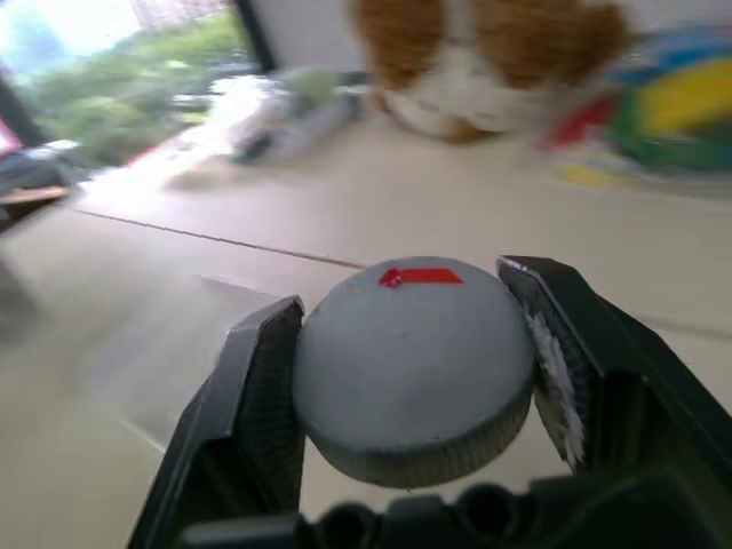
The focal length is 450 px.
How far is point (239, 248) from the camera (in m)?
0.361
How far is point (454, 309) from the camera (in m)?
0.086
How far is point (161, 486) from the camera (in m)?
0.060
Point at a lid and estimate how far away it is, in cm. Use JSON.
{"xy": [413, 365], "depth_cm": 7.8}
